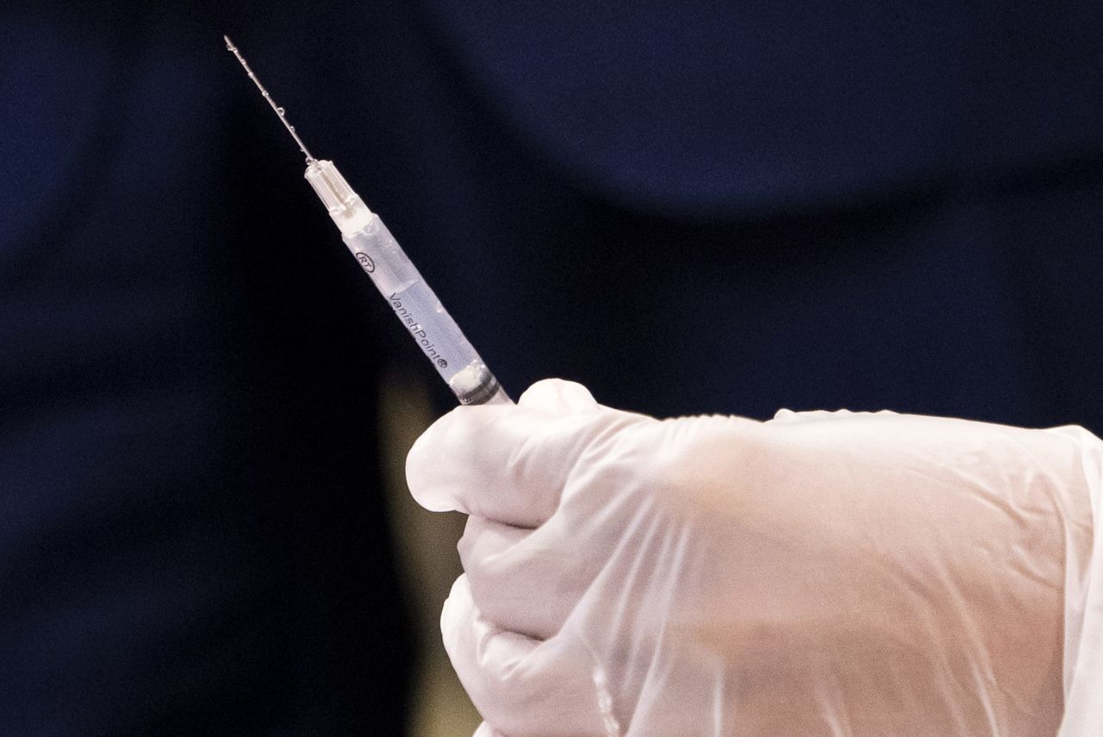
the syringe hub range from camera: 22.1 cm
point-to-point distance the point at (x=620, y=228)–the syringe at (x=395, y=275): 5.8 cm
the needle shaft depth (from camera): 22.5 cm
